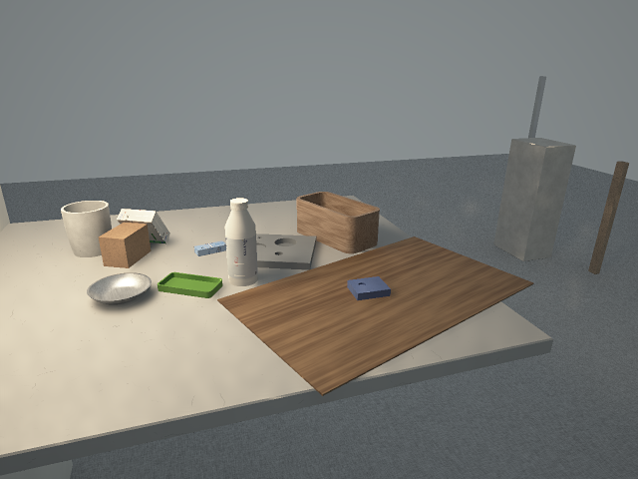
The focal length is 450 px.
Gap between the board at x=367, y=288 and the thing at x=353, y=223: 14 cm
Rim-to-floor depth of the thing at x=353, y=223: 7 cm
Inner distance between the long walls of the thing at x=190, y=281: 5 cm
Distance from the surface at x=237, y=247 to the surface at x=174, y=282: 14 cm
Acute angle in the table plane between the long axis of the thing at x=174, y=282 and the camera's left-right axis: 14°
